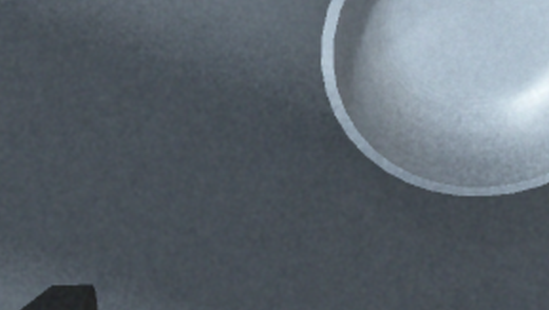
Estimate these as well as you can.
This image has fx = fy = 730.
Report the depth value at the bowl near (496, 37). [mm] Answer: 203 mm
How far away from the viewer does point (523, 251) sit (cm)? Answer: 24.7 cm
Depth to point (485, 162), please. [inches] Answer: 8.2 in
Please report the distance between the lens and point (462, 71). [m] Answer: 0.209 m
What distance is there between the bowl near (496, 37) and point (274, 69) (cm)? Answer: 6.5 cm
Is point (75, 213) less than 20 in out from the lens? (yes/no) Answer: yes
